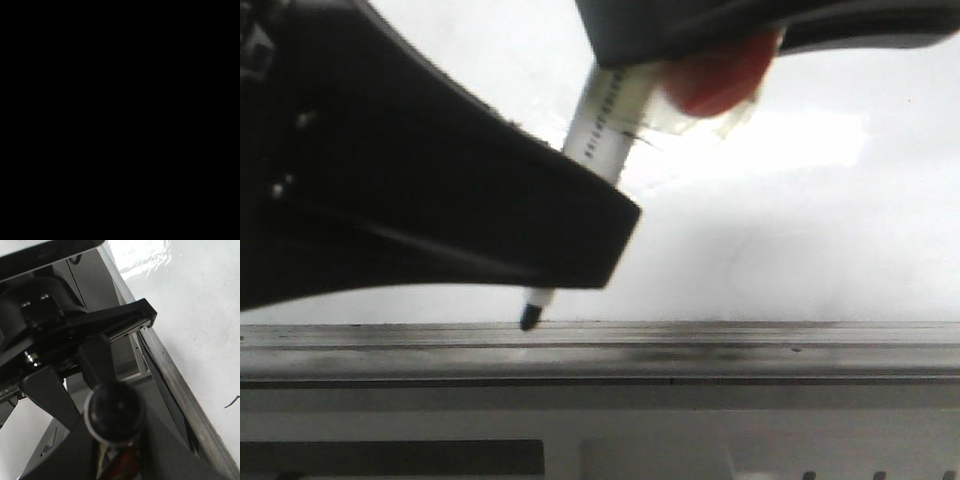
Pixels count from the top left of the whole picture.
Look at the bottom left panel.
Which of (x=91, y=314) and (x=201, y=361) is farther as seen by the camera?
(x=201, y=361)

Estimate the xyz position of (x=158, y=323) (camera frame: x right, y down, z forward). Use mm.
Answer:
(54, -52, 347)

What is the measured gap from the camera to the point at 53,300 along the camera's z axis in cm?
15.3

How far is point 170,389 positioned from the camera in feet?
0.948

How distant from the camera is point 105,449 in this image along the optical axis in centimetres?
8.9

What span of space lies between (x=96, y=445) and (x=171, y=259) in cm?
32.5

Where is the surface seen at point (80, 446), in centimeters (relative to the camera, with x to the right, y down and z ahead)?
(-1.3, 2.8, 7.9)

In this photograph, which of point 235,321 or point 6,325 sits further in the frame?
point 235,321

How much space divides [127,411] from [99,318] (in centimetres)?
10.6

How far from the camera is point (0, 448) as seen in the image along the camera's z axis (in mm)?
459

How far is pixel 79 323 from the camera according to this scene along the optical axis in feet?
0.535

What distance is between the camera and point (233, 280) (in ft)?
0.816

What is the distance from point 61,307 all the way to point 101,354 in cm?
4.1

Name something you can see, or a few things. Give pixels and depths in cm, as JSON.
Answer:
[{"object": "tiny black tick", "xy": [233, 401], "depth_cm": 22.2}, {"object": "whiteboard", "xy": [214, 315], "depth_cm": 26.0}]

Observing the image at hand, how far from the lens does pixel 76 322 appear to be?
0.534ft

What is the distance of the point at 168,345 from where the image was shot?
31.7cm

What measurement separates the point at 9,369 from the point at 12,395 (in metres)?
0.021

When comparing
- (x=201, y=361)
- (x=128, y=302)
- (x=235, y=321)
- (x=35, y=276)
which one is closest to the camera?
(x=35, y=276)
